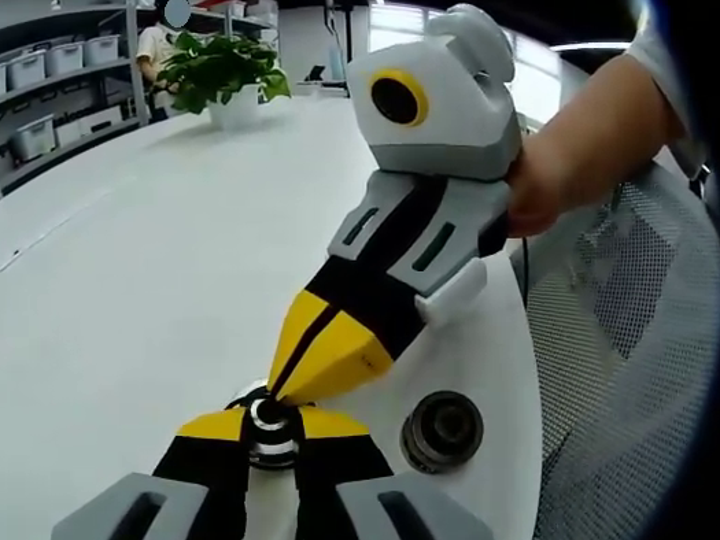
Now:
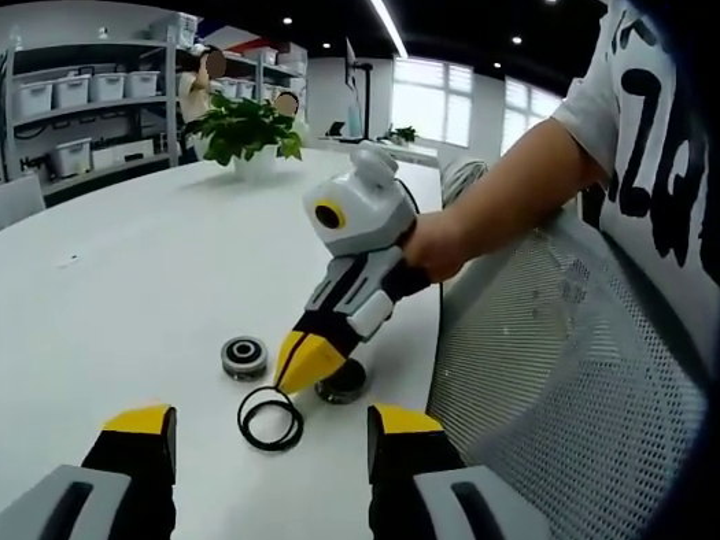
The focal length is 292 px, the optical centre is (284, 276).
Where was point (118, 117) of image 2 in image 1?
[81, 89]
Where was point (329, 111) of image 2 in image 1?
[306, 59]
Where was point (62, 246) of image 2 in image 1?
[9, 239]
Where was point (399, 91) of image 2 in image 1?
[377, 37]
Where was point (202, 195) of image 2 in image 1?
[176, 149]
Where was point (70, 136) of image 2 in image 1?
[31, 117]
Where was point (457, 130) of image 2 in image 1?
hidden
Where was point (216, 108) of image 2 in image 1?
[182, 51]
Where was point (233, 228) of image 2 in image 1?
[217, 182]
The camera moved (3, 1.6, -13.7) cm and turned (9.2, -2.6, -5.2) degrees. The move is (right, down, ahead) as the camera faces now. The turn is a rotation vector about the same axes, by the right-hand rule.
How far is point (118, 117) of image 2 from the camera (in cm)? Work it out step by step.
In image 1: (81, 89)
Lens distortion: too large to triangulate
Estimated depth: about 219.0 cm
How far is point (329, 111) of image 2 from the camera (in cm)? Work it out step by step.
In image 1: (306, 59)
Lens distortion: too large to triangulate
Estimated depth: about 478.1 cm
